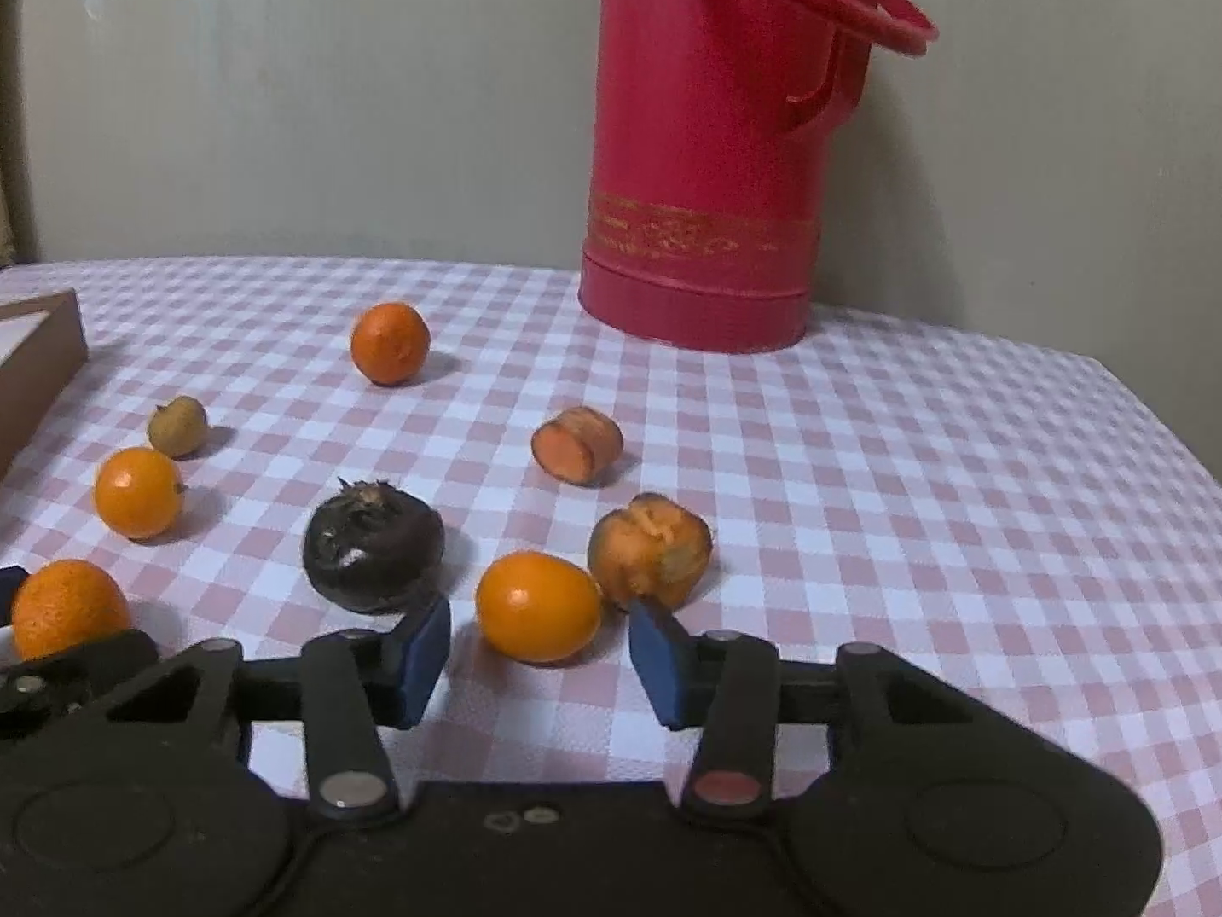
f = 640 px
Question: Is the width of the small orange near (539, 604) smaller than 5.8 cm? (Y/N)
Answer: Y

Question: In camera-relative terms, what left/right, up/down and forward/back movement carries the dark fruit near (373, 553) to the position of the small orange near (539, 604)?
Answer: 4.7 cm right; 1.0 cm down; 1.5 cm back

